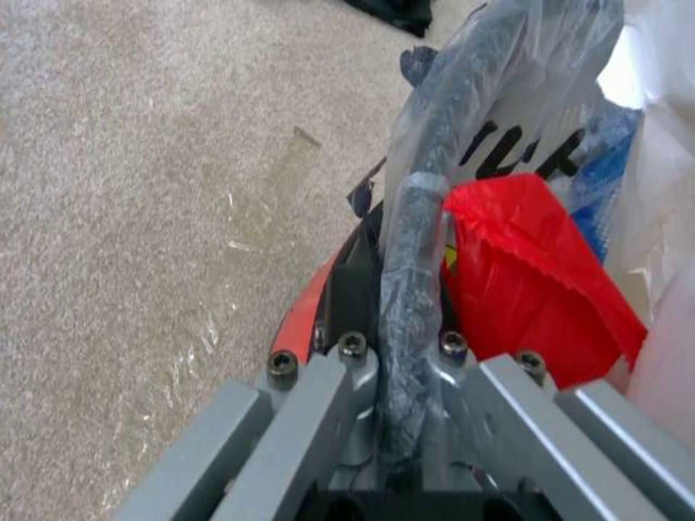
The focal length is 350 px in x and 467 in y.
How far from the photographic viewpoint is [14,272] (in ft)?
1.070

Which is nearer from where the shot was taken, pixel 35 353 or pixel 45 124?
pixel 35 353

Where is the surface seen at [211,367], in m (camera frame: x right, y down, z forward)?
(-0.137, 0.081, 0.353)

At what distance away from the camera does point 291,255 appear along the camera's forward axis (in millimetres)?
431

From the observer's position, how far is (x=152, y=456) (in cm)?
31.0

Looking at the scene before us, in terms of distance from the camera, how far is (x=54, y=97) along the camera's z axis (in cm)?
40.4

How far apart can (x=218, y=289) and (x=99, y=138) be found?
19.5 cm

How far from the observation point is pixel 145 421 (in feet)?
1.043

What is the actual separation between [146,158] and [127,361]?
0.601 feet

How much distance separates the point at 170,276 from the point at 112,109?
0.604ft

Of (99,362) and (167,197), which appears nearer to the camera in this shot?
(99,362)

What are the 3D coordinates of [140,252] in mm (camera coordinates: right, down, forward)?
(-219, -5, 371)

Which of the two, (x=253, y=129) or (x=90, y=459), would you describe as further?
(x=253, y=129)

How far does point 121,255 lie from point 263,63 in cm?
29.9

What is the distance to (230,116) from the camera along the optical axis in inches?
18.84

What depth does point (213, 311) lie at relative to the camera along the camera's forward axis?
0.374m

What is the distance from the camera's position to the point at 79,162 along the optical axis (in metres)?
0.385

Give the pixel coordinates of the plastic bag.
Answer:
(448, 145)
